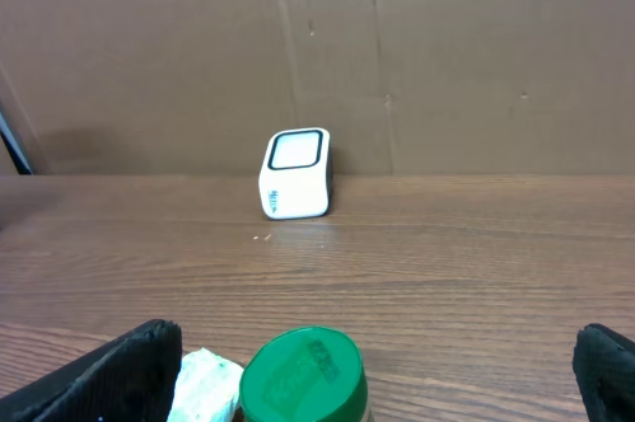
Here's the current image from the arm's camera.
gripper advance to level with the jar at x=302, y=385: 0.079 m.
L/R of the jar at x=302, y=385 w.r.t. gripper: Left.
